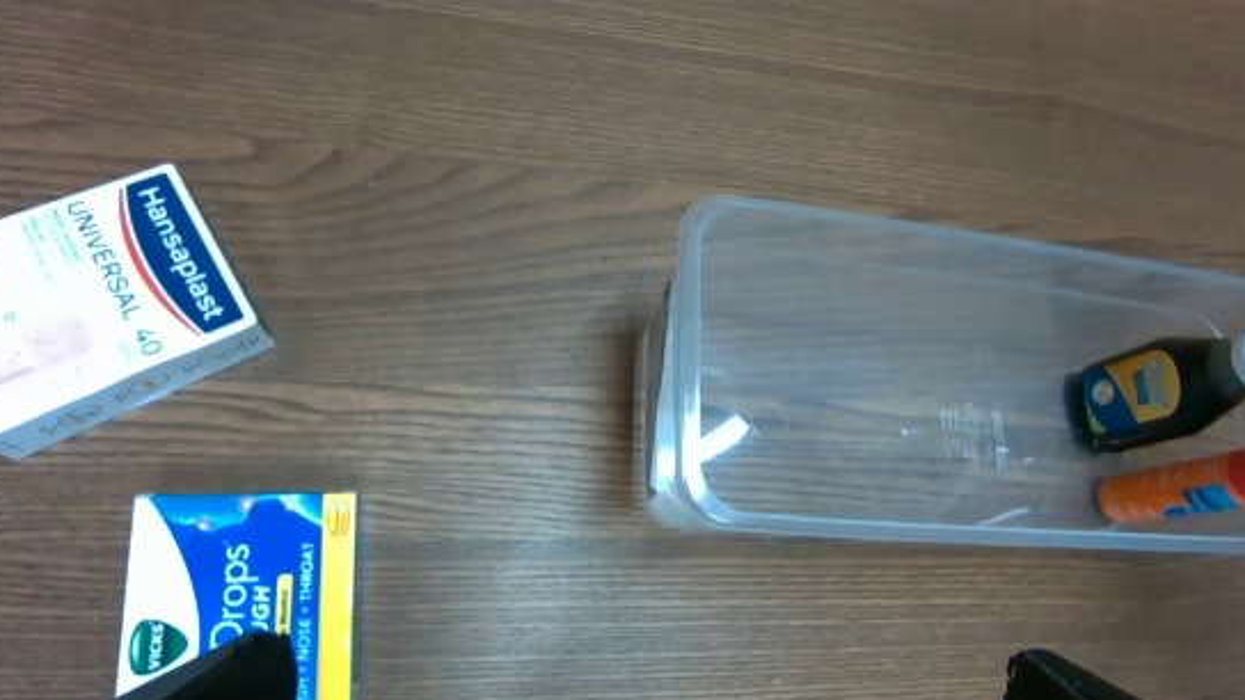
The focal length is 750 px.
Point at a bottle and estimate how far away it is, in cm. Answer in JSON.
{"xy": [1143, 399], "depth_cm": 38.1}
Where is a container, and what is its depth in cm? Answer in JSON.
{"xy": [863, 344], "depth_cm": 41.0}
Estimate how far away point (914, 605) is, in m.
0.379
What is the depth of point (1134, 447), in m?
0.406
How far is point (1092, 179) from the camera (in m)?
0.489
